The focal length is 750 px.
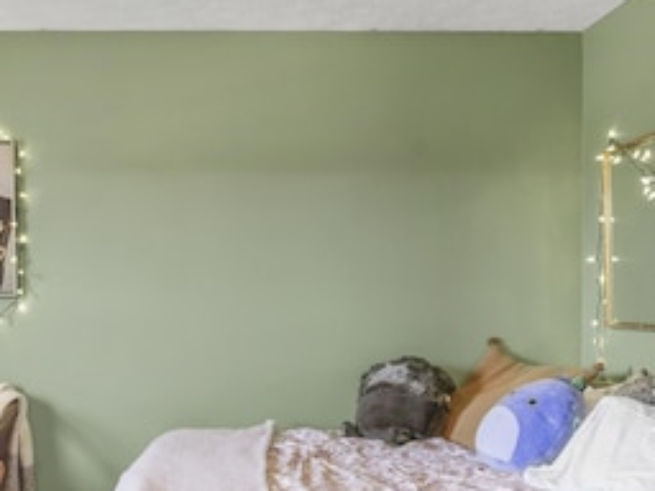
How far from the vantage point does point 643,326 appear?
3510mm

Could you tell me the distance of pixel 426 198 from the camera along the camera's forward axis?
156 inches

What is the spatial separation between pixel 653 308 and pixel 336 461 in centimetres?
153

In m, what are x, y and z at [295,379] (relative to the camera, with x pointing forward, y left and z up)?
(3.82, 0.18, -0.69)

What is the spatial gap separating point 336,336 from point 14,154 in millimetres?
1871

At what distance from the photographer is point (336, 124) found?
12.9 ft

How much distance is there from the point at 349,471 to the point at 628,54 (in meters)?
2.31

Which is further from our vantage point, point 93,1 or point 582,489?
point 93,1

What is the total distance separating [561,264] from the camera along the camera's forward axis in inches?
160

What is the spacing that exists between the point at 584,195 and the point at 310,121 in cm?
142

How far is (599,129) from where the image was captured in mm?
3959

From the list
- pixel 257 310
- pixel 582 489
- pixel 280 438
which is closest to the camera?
pixel 582 489

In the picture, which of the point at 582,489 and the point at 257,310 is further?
the point at 257,310

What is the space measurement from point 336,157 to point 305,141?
6.8 inches

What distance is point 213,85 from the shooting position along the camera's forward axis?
12.6 feet

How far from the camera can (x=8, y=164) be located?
3.62 meters

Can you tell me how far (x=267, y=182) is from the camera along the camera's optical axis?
385 cm

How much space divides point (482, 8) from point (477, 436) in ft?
6.45

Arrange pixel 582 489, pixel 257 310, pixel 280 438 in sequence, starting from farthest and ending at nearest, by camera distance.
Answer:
1. pixel 257 310
2. pixel 280 438
3. pixel 582 489

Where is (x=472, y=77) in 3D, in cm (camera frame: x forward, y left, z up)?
(404, -69, 84)

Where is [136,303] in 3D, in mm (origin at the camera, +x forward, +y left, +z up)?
(3719, 977, -294)

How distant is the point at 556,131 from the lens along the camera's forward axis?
4097 mm
